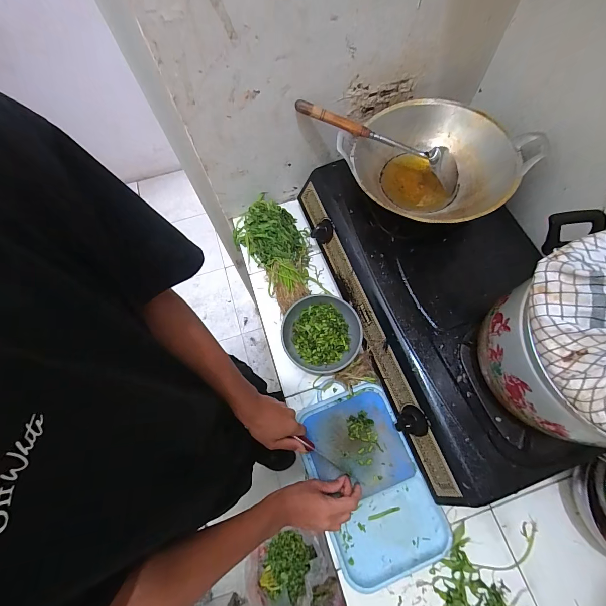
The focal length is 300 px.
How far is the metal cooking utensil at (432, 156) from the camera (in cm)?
57.4
